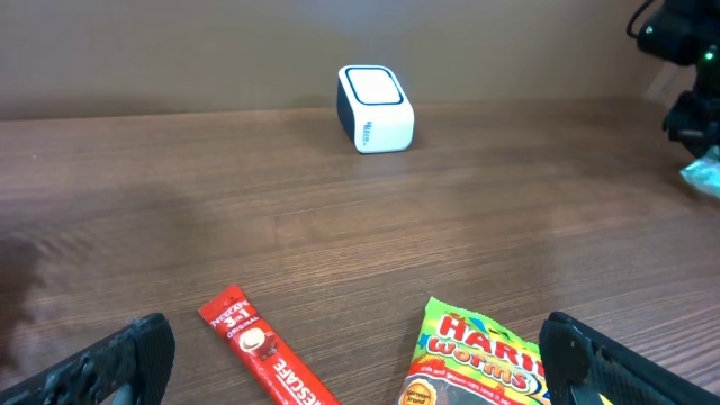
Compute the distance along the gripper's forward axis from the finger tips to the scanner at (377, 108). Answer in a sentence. To be level with the scanner at (377, 108), the gripper must still advance 42.8 cm.
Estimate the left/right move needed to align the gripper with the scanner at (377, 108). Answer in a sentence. For the fingers to line up with the scanner at (377, 108), the hand should shift 2.2 cm to the right.
